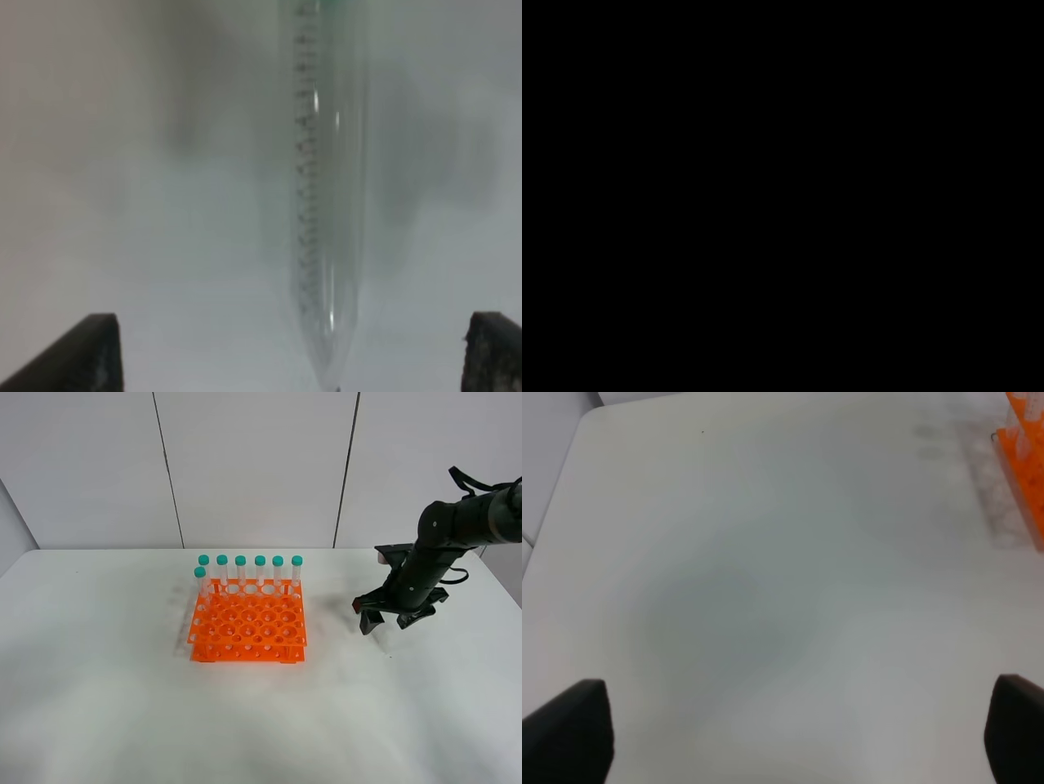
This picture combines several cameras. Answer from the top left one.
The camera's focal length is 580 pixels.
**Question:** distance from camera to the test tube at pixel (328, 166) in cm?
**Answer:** 15.5cm

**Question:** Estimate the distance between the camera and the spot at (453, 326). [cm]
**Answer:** 16.3cm

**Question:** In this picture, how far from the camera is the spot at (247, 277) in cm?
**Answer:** 16.5cm

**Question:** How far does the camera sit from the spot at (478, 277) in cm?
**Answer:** 15.9cm

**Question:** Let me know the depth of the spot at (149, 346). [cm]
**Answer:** 17.3cm

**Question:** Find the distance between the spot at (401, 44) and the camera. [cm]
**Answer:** 14.6cm

